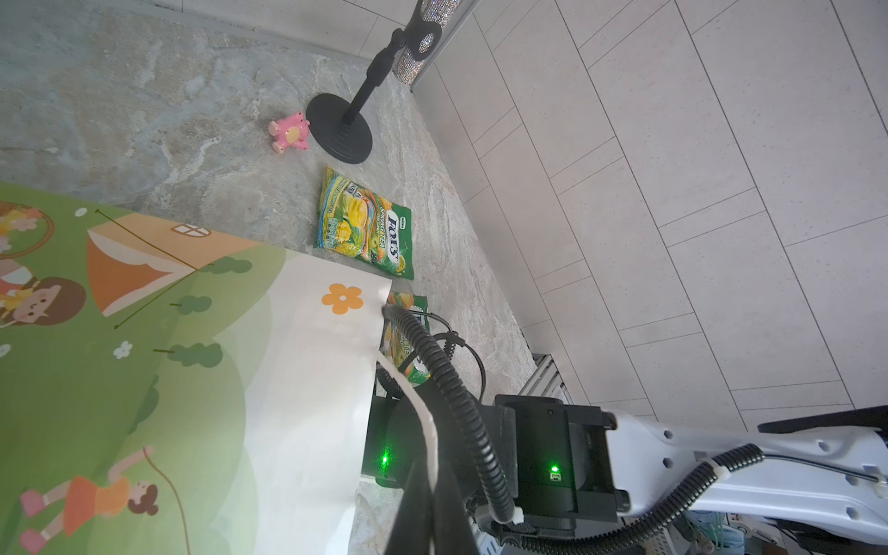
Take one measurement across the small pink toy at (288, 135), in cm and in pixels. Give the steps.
Real size ≈ 4.7 cm
Opposite edges: (275, 139), (308, 129)
Size in the image = √((308 - 275)² + (139 - 129)²) = 34 px
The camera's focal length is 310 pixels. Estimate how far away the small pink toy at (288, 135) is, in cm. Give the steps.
Depth = focal length · real size / size in the image = 310 · 4.7 / 34 = 42.9 cm
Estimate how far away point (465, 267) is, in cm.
65.5
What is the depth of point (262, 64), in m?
0.467
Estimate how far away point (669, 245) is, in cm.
56.0
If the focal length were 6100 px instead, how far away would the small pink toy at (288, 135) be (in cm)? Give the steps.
Depth = focal length · real size / size in the image = 6100 · 4.7 / 34 = 843.2 cm
